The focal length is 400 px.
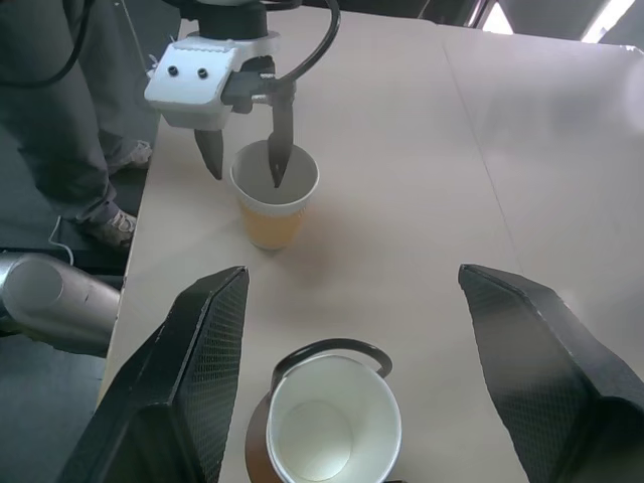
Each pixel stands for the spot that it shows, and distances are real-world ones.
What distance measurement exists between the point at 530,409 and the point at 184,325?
6.5 centimetres

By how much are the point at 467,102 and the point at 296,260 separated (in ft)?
1.21

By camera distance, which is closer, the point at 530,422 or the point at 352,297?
the point at 530,422

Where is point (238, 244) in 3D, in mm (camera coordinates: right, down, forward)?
(-75, 2, 382)

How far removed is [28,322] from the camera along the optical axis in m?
0.39

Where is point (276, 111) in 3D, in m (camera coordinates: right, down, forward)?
(-0.028, -0.089, 0.270)

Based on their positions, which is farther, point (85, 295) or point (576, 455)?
point (85, 295)

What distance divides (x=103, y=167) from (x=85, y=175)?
6.4 cm

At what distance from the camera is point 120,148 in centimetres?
127.0

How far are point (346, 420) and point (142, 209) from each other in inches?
10.59

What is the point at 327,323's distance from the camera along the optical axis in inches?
13.91

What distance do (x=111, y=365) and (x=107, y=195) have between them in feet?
3.11

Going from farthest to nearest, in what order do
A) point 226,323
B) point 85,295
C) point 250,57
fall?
point 85,295 > point 250,57 > point 226,323

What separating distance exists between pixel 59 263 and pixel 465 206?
0.46 meters

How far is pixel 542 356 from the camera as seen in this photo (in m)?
0.07

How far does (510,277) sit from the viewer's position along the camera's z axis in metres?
0.09

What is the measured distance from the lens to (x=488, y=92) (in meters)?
0.58

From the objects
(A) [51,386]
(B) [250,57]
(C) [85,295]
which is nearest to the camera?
(B) [250,57]

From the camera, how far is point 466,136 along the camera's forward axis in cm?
52.2

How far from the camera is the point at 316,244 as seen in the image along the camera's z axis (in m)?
0.40

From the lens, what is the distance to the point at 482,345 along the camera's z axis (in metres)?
0.09

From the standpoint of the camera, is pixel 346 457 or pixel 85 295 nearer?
pixel 346 457

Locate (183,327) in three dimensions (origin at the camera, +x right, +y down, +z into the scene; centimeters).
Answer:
(-2.4, 1.5, 7.0)
